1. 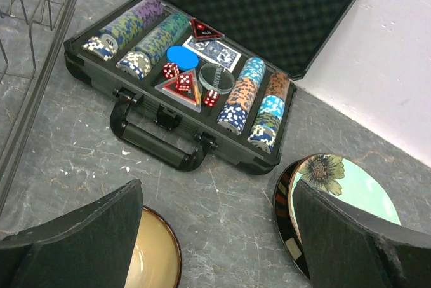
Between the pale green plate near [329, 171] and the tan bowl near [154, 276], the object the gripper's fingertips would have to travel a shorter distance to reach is the tan bowl.
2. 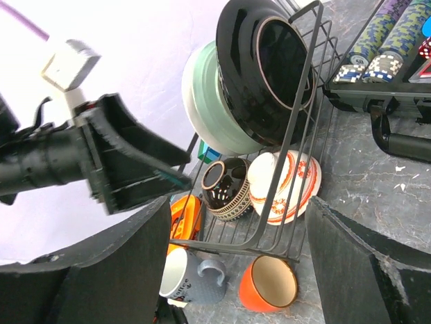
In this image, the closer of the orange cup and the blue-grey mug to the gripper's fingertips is the orange cup.
